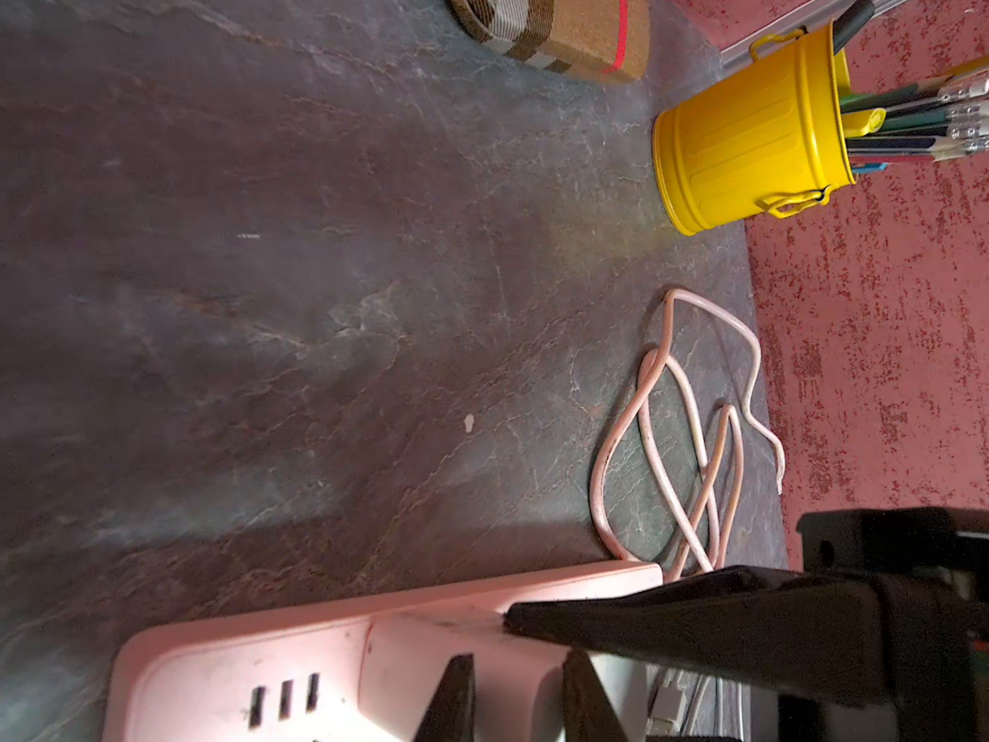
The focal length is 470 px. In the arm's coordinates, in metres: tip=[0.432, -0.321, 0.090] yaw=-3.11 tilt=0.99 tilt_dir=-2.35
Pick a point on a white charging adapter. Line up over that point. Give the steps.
White charging adapter: at (516, 699)
Where the gripper would land: (519, 675)
Error right in the image ≈ -0.004 m
Error up in the image ≈ -0.002 m
Image right, in the arm's axes = (cos(yaw), sin(yaw)) = (cos(-3.11), sin(-3.11)) = (-1.000, -0.032)
Image up, in the arm's axes = (-sin(yaw), cos(yaw)) = (0.032, -1.000)
Move = error right × image right + error up × image up = -0.004 × (-1.000, -0.032) + (-0.002) × (0.032, -1.000) = (0.004, 0.002) m
Goal = tip + move = (0.432, -0.321) + (0.004, 0.002) = (0.436, -0.319) m
Length of the move = √(0.004² + 0.002²) = 0.004 m
Lined up before the move (within 0.02 m)? 0.004 < 0.02, so yes
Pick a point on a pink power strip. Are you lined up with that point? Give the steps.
Pink power strip: at (227, 669)
Where the gripper would land: (519, 675)
Error right in the image ≈ -0.036 m
Error up in the image ≈ -0.001 m
Image right, in the arm's axes = (cos(yaw), sin(yaw)) = (cos(-3.11), sin(-3.11)) = (-1.000, -0.032)
Image up, in the arm's axes = (-sin(yaw), cos(yaw)) = (0.032, -1.000)
Move = error right × image right + error up × image up = -0.036 × (-1.000, -0.032) + (-0.001) × (0.032, -1.000) = (0.036, 0.002) m
Goal = tip + move = (0.432, -0.321) + (0.036, 0.002) = (0.468, -0.319) m
Length of the move = √(0.036² + 0.002²) = 0.036 m
Lined up (within 0.02 m)? 0.036 ≥ 0.02, so no
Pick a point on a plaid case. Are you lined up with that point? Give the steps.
Plaid case: at (566, 29)
Where the gripper would land: (519, 675)
Error right in the image ≈ 0.086 m
Error up in the image ≈ 0.234 m
Image right, in the arm's axes = (cos(yaw), sin(yaw)) = (cos(-3.11), sin(-3.11)) = (-1.000, -0.032)
Image up, in the arm's axes = (-sin(yaw), cos(yaw)) = (0.032, -1.000)
Move = error right × image right + error up × image up = 0.086 × (-1.000, -0.032) + 0.234 × (0.032, -1.000) = (-0.079, -0.237) m
Goal = tip + move = (0.432, -0.321) + (-0.079, -0.237) = (0.353, -0.558) m
Length of the move = √((-0.079)² + (-0.237)²) = 0.250 m
Lined up (within 0.02 m)? 0.250 ≥ 0.02, so no
